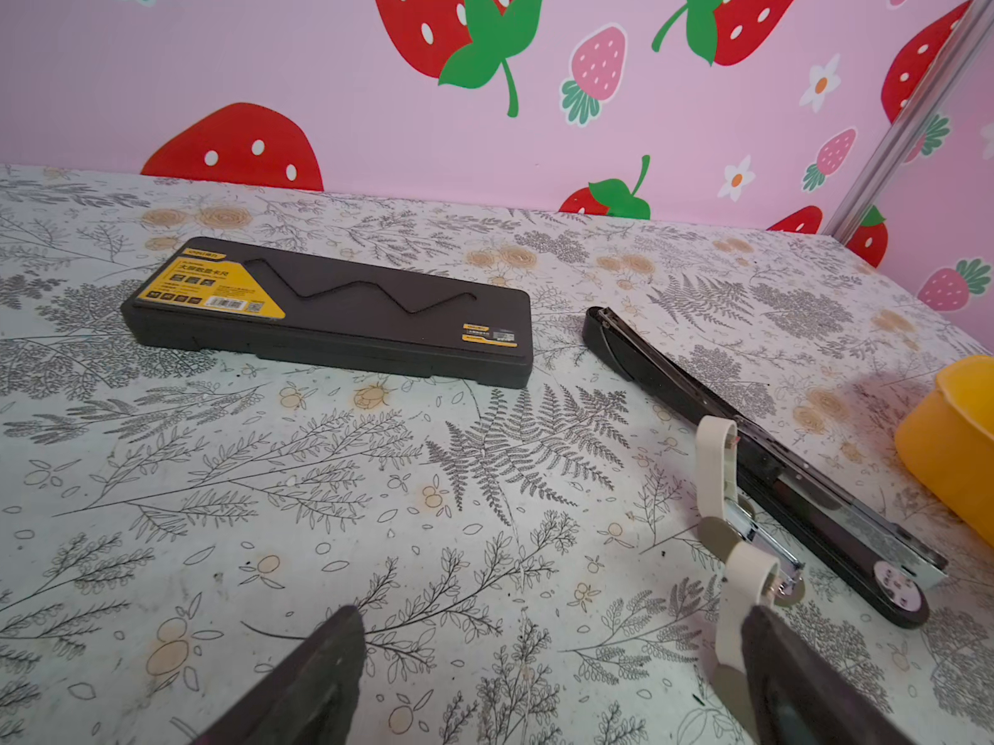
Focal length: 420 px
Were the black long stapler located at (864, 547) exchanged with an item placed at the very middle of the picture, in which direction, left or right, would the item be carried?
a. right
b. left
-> a
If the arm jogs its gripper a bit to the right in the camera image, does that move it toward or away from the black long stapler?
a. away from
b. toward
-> b
